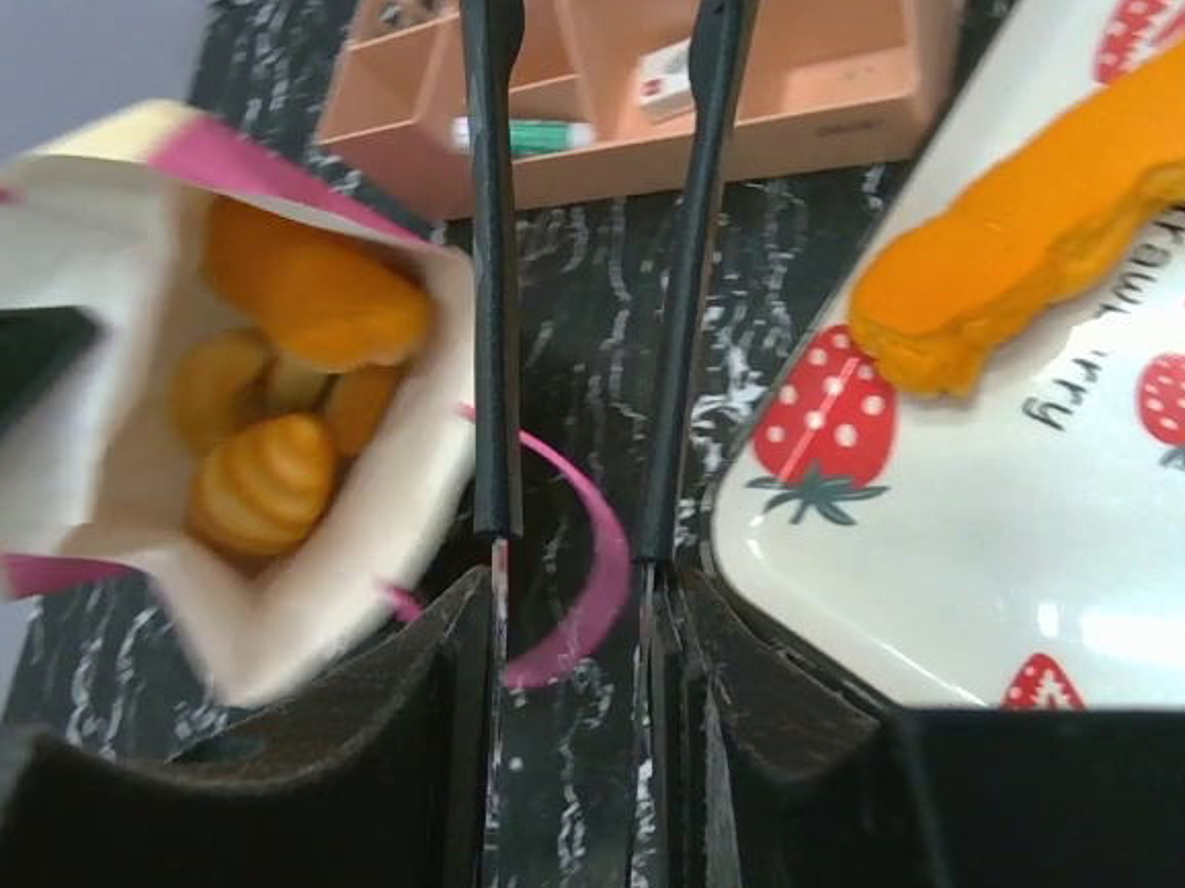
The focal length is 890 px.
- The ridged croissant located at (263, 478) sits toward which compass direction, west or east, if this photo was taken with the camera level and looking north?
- West
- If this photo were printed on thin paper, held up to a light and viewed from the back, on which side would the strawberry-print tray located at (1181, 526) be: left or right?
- Left
